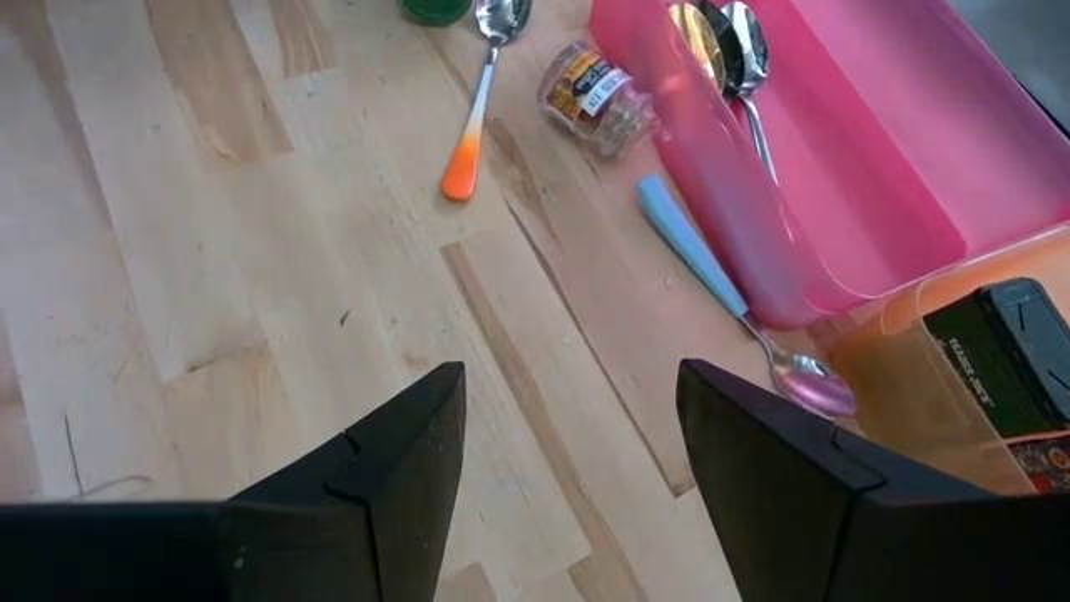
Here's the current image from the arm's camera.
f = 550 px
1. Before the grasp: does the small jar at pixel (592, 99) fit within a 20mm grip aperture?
No
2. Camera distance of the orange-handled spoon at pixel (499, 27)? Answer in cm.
33cm
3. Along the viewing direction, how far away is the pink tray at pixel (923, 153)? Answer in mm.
358mm
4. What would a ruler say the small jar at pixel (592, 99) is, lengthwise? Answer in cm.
6cm
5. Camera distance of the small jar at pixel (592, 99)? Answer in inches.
11in
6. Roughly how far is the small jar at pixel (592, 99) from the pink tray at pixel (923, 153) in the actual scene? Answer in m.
0.24m
